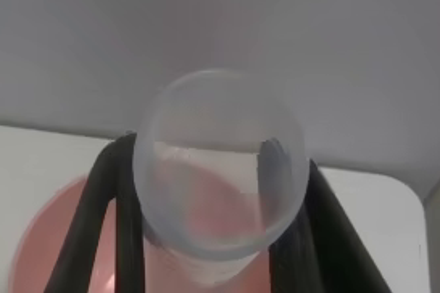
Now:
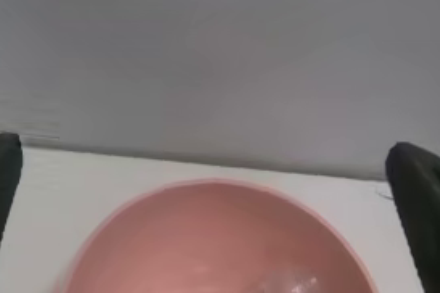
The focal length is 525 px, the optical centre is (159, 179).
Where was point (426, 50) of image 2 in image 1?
[360, 47]
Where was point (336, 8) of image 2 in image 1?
[270, 8]
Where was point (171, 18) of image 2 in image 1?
[127, 15]
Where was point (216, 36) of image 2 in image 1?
[169, 31]
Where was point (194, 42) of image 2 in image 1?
[150, 36]
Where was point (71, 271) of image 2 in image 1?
[27, 232]
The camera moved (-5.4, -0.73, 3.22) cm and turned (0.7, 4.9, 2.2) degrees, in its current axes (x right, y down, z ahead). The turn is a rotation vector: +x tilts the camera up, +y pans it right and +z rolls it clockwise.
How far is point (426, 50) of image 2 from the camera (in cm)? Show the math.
In image 1: (360, 47)
Lens distortion: small
Without the rotation = (360, 47) rotated by (-0.7, -4.9, -2.2) degrees = (305, 51)
Shift in x = 305 - 426 = -121 px
Pixels from centre = 305 - 159 = 146 px
Depth = (focal length * move right - pixels from centre * move ahead) / shift = (525 * (-5.4) - 146 * 3.22) / (-121) = (-2835 - 470.12) / (-121) = -3305.12 / (-121) = 27.3 cm
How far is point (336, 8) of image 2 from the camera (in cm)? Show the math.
In image 1: (270, 8)
Lens distortion: small
Without the rotation = (270, 8) rotated by (-0.7, -4.9, -2.2) degrees = (217, 14)
Shift in x = 217 - 336 = -119 px
Pixels from centre = 217 - 159 = 58 px
Depth = (focal length * move right - pixels from centre * move ahead) / shift = (525 * (-5.4) - 58 * 3.22) / (-119) = (-2835 - 186.76) / (-119) = -3021.76 / (-119) = 25.4 cm
